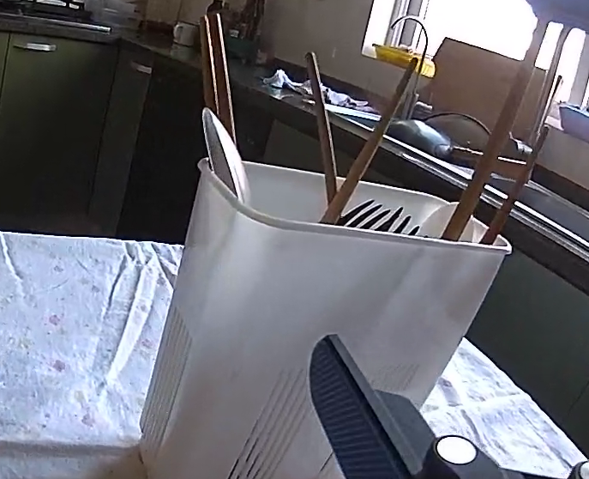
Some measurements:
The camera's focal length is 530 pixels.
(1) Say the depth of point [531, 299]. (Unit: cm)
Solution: About 71cm from the camera.
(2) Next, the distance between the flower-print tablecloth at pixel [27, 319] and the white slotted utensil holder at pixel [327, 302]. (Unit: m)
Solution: Straight line: 0.23m.
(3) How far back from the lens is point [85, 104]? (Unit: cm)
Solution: It's 172cm away.
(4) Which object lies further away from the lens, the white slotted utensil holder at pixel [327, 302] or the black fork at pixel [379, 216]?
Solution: The farther one is the black fork.
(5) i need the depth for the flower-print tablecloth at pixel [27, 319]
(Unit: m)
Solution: The depth is 0.32m.
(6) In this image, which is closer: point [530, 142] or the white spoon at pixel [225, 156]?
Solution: The white spoon at pixel [225, 156], I think.
